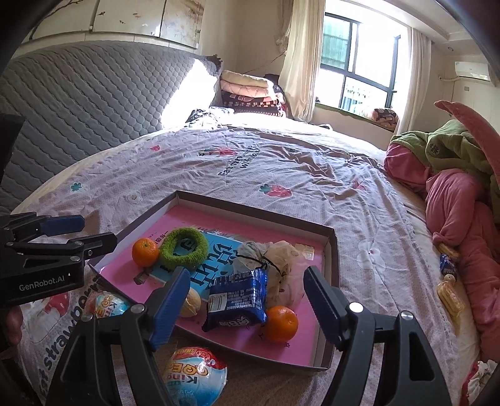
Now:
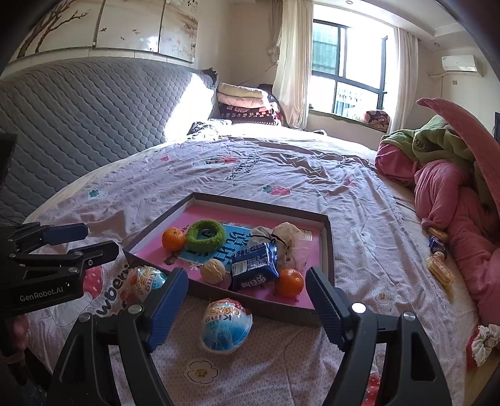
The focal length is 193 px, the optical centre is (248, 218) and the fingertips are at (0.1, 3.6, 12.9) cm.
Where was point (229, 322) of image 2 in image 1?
[195, 386]
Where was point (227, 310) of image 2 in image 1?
[192, 369]
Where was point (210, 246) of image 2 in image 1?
[187, 265]
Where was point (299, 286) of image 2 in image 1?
[292, 331]
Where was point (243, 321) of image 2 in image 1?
[213, 382]
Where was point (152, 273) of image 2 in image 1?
[112, 303]
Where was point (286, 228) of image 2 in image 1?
[282, 249]
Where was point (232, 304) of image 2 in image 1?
[201, 359]
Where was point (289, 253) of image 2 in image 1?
[284, 282]
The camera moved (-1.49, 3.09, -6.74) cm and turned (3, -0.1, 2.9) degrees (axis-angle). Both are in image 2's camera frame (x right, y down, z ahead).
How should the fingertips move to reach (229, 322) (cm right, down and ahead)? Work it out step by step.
Same point in image 1: (195, 386)
Lens distortion: too large to triangulate
Depth ~ 15.4 cm
Right of the camera ~ -1.6 cm
Down from the camera ~ 9.3 cm
From the fingertips = (right, down, depth) - fingertips = (-1.6, 9.3, 15.4) - (0.1, 3.6, 12.9) = (-1.7, 5.7, 2.5) cm
Between the fingers? no
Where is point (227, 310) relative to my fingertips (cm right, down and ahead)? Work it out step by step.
Same point in image 1: (192, 369)
Lens distortion: too large to triangulate
Depth ~ 16.6 cm
Right of the camera ~ -2.0 cm
Down from the camera ~ 8.6 cm
From the fingertips = (right, down, depth) - fingertips = (-2.0, 8.6, 16.6) - (0.1, 3.6, 12.9) = (-2.1, 5.0, 3.7) cm
Between the fingers? no
